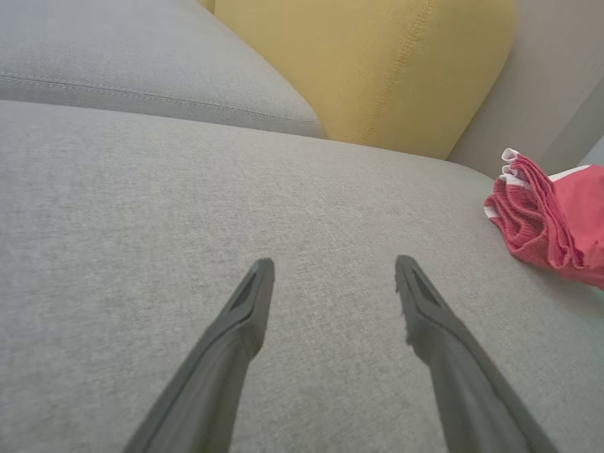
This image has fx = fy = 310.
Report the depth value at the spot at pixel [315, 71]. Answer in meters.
0.684 m.
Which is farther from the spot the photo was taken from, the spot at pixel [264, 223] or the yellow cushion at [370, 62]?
The yellow cushion at [370, 62].
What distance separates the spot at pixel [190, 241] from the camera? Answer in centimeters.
16.8 cm.
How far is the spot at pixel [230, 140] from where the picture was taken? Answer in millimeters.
293 mm.
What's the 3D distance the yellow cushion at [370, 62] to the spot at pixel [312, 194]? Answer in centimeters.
42.5 cm.
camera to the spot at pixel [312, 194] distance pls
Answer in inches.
9.7 in.
